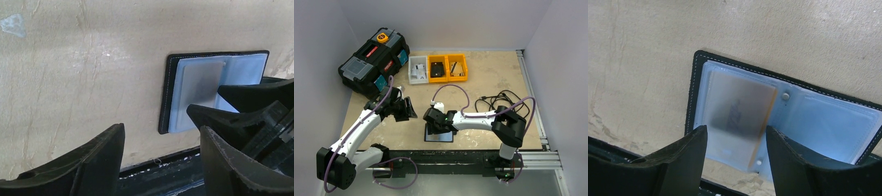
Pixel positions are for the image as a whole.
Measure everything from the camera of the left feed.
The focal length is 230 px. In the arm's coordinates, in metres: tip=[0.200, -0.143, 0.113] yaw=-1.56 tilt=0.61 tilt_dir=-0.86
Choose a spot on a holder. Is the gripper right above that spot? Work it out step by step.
Holder: at (180, 94)
Going straight down, the gripper lands at: (114, 72)
Error right in the image ≈ 0.072 m
Error up in the image ≈ -0.038 m
Image right, in the arm's axes = (cos(yaw), sin(yaw)) = (cos(-1.56), sin(-1.56)) = (0.011, -1.000)
Image up, in the arm's axes = (-sin(yaw), cos(yaw)) = (1.000, 0.011)
Move = error right × image right + error up × image up = 0.072 × (0.011, -1.000) + (-0.038) × (1.000, 0.011) = (-0.037, -0.072) m
Target = tip + move = (0.200, -0.143) + (-0.037, -0.072) = (0.163, -0.215) m
Distance to move = √((-0.037)² + (-0.072)²) = 0.081 m
Lined up (within 0.02 m)? 0.081 ≥ 0.02, so no
